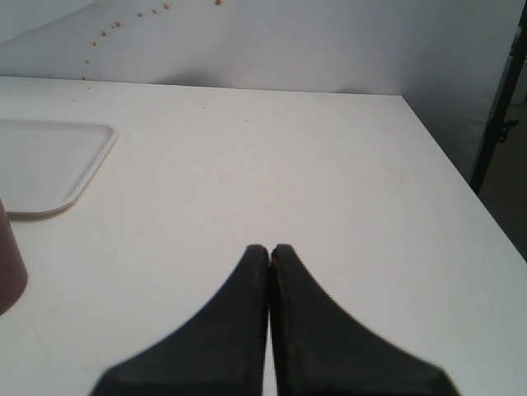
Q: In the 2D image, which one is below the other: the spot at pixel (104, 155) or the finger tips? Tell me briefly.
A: In the 2D image, the finger tips are below the spot at pixel (104, 155).
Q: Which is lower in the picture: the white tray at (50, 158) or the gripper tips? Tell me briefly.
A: In the picture, the gripper tips appear lower than the white tray at (50, 158).
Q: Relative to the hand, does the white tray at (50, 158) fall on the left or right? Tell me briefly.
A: That's left.
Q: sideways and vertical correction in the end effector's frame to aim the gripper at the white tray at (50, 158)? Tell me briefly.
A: The gripper should go 246 mm left and 69 mm down.
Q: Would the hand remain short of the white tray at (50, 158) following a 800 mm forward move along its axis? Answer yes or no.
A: No
